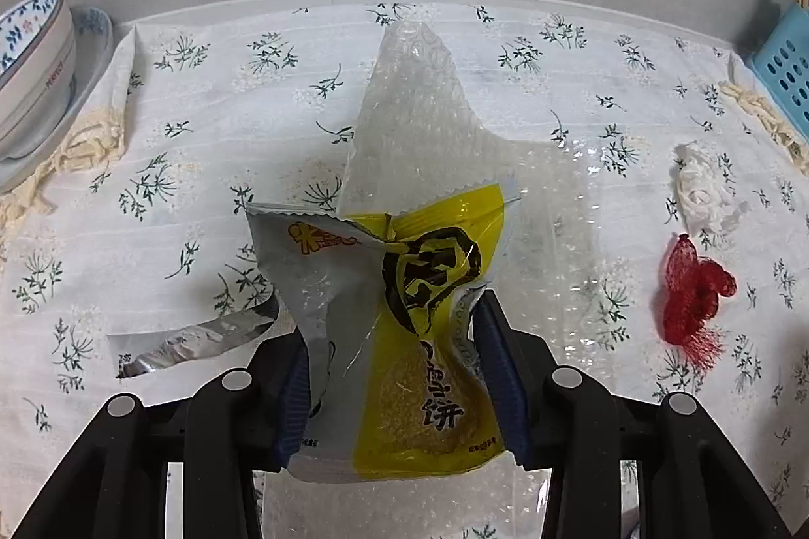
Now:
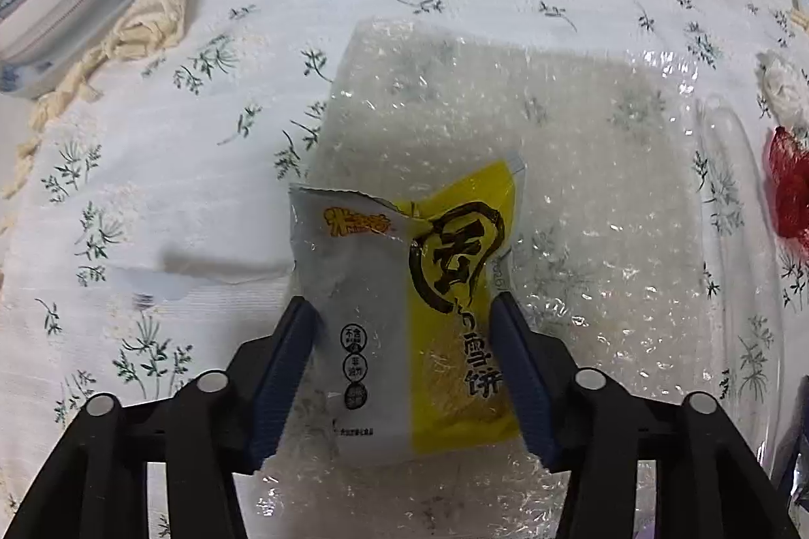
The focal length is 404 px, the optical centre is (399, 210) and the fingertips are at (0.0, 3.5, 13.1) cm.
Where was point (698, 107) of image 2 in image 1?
[599, 225]
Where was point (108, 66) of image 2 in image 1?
[58, 176]
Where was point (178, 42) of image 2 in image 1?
[121, 157]
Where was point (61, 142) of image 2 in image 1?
[25, 255]
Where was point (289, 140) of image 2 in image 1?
[224, 283]
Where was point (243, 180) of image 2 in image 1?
[190, 317]
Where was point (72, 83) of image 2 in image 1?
[28, 198]
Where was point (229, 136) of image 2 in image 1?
[174, 271]
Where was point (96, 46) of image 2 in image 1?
[46, 160]
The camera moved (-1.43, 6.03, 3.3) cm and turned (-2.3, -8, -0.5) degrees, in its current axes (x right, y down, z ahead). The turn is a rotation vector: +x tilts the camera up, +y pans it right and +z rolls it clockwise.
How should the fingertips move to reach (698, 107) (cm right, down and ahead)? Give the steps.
In image 1: (599, 225)
Lens distortion: too large to triangulate
Depth by eye: about 17.6 cm
Right of the camera: about 16.8 cm
Down from the camera: about -5.8 cm
From the fingertips = (right, down, depth) - fingertips = (16.8, -5.8, 17.6) - (0.0, 3.5, 13.1) = (16.8, -9.3, 4.5) cm
Would closing now pinch that exact spot? no
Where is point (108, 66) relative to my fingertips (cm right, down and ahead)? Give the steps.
In image 1: (58, 176)
Lens distortion: too large to triangulate
Depth by eye: about 20.4 cm
Right of the camera: about -19.5 cm
Down from the camera: about -9.6 cm
From the fingertips = (right, down, depth) - fingertips = (-19.5, -9.6, 20.4) - (0.0, 3.5, 13.1) = (-19.5, -13.1, 7.3) cm
Would closing now pinch that exact spot? no
